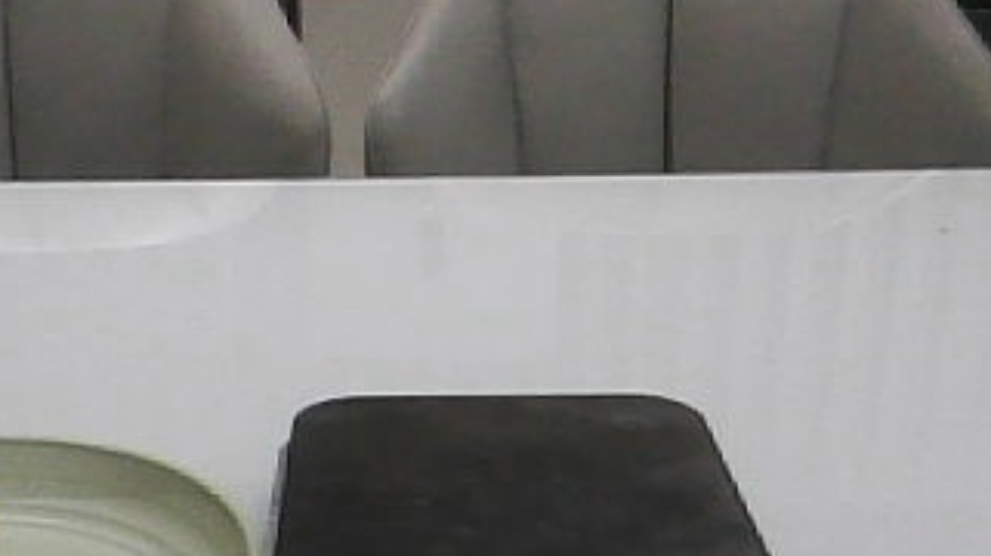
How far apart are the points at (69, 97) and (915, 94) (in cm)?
64.7
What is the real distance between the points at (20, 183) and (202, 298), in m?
0.523
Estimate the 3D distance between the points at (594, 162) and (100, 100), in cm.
39.2
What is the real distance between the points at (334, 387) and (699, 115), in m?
0.666
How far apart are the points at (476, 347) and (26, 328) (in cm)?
21.2
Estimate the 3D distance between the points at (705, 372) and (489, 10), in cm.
62.4
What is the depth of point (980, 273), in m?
0.780
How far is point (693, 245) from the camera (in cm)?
83.3
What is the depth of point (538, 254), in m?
0.822
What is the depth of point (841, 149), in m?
1.171
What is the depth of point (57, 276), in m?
0.789
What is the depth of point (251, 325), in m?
0.720
